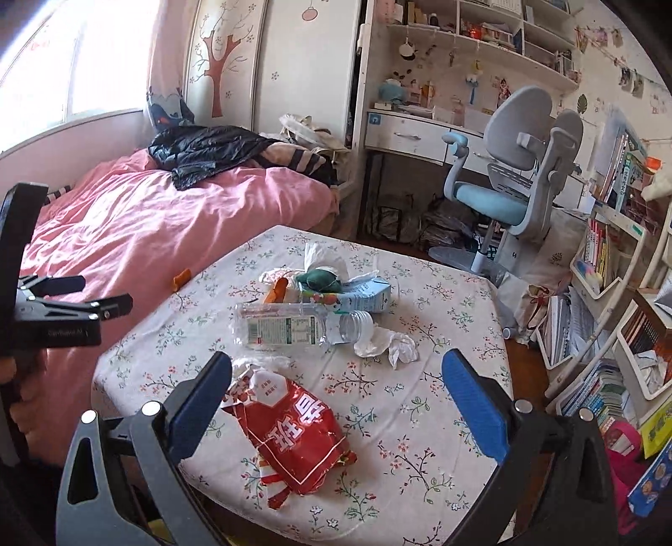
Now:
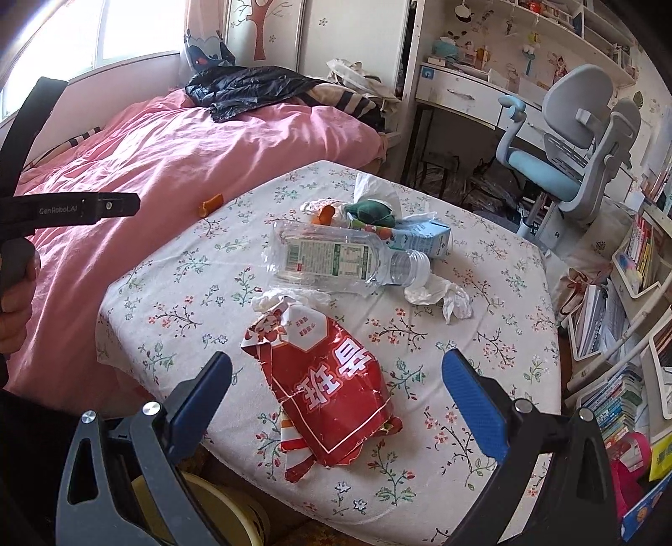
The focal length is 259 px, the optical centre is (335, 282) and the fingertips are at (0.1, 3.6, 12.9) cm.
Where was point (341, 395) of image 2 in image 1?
[304, 438]
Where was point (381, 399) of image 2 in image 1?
[335, 438]
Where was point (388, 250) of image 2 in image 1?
[333, 315]
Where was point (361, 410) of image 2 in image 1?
[322, 448]
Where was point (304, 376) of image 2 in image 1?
[273, 426]
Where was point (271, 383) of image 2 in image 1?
[248, 434]
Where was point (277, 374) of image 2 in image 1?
[251, 426]
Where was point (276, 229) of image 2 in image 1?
[238, 307]
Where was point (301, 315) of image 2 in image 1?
[265, 379]
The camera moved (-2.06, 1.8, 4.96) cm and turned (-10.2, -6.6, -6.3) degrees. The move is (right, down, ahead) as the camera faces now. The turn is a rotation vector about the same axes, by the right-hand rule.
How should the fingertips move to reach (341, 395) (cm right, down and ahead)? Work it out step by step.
In image 1: (304, 438)
Lens distortion: too large to triangulate
Estimated depth ≈ 17.2 cm
Right of the camera ≈ 0.4 cm
Down from the camera ≈ 8.0 cm
From the fingertips = (right, down, depth) - fingertips = (0.4, 8.0, 17.2) - (0.1, 3.6, 12.9) = (0.3, 4.4, 4.3) cm
Between the fingers? no
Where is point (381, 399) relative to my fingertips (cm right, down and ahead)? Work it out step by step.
In image 1: (335, 438)
Lens distortion: too large to triangulate
Estimated depth ≈ 16.2 cm
Right of the camera ≈ 3.1 cm
Down from the camera ≈ 8.0 cm
From the fingertips = (right, down, depth) - fingertips = (3.1, 8.0, 16.2) - (0.1, 3.6, 12.9) = (3.0, 4.4, 3.3) cm
Between the fingers? no
